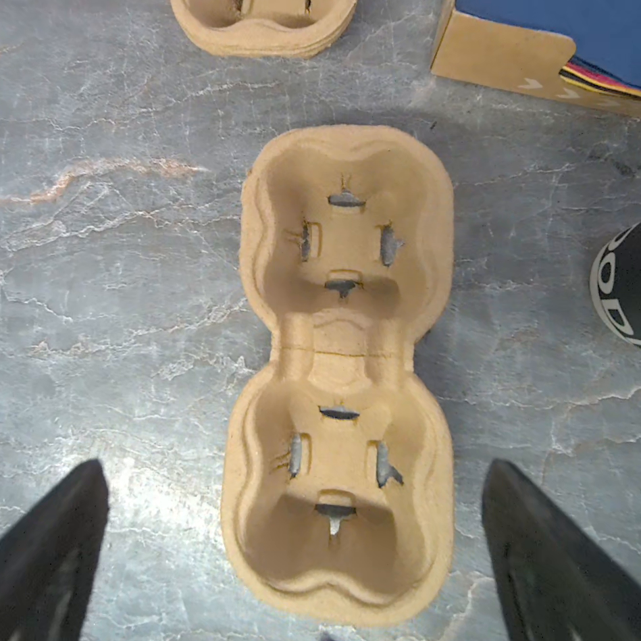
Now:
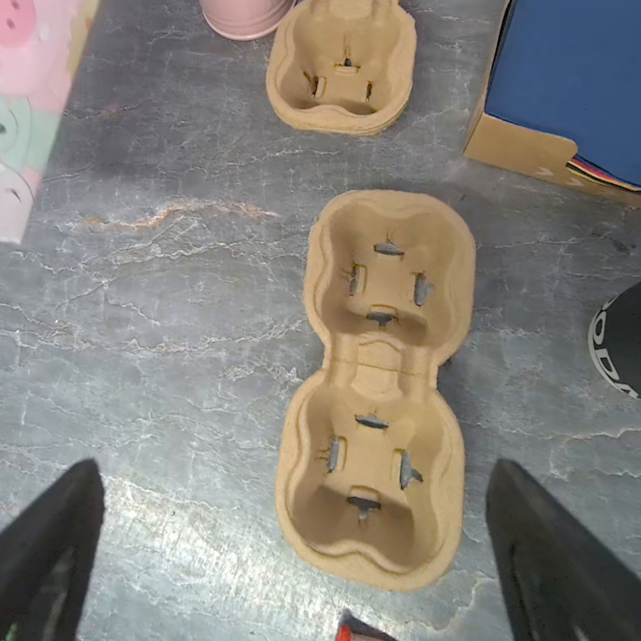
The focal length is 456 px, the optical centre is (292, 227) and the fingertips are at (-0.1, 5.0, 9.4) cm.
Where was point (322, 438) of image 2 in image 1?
[279, 442]
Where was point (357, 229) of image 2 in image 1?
[305, 178]
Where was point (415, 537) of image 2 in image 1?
[398, 550]
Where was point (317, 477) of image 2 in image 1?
[277, 488]
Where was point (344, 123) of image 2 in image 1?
[275, 41]
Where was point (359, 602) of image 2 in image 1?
[338, 627]
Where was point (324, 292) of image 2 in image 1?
[266, 263]
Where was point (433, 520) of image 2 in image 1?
[418, 533]
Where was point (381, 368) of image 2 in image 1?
[343, 355]
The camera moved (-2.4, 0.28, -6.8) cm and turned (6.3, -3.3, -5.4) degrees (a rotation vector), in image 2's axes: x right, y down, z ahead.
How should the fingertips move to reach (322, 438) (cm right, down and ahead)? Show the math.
Match in image 1: (279, 442)
Lens distortion: small
Without the rotation = (279, 442) rotated by (-6.3, 3.3, 5.4) degrees = (281, 505)
Disparity in y = 505 - 438 = 67 px
Pixels from centre = 505 - 227 = 278 px
Depth = (focal length * move down - pixels from centre * move ahead) / disparity = (456 * 0.28 - 278 * (-6.8)) / 67 = (127.68 - (-1890.4)) / 67 = 2018.08 / 67 = 30.1 cm
Right of the camera ~ 2.0 cm
Down from the camera ~ 13.0 cm
From the fingertips = (right, down, depth) - fingertips = (2.0, 13.0, 30.1) - (-0.1, 5.0, 9.4) = (2.1, 8.0, 20.7) cm
Would the fingertips close on that exact spot? no
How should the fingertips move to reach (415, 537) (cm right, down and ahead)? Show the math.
Match in image 1: (398, 550)
Lens distortion: small
Without the rotation = (398, 550) rotated by (-6.3, 3.3, 5.4) degrees = (400, 649)
Disparity in y = 649 - 537 = 112 px
Pixels from centre = 649 - 227 = 422 px
Depth = (focal length * move down - pixels from centre * move ahead) / disparity = (456 * 0.28 - 422 * (-6.8)) / 112 = (127.68 - (-2869.6)) / 112 = 2997.28 / 112 = 26.8 cm
Right of the camera ~ 7.2 cm
Down from the camera ~ 17.1 cm
From the fingertips = (right, down, depth) - fingertips = (7.2, 17.1, 26.8) - (-0.1, 5.0, 9.4) = (7.3, 12.1, 17.4) cm
Would the fingertips close on that exact spot? no
